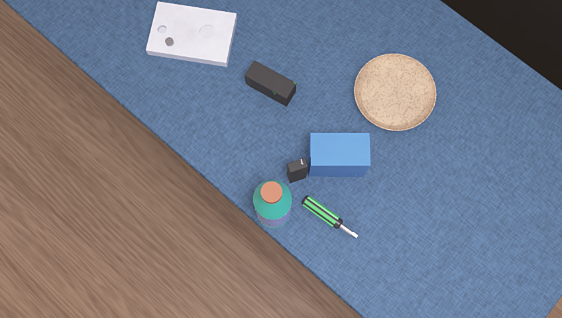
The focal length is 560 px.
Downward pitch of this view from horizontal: 76 degrees
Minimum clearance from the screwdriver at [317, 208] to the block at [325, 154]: 3.5cm
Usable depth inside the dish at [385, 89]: 1.9cm
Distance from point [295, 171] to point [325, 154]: 5.6cm
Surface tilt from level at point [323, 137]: 0 degrees
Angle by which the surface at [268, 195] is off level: 1 degree
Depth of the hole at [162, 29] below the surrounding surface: 0.8cm
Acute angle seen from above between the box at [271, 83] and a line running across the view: 30 degrees
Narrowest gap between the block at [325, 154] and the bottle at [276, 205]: 5.6cm
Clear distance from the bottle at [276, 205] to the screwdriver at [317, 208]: 2.0cm
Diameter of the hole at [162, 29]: 1.7cm
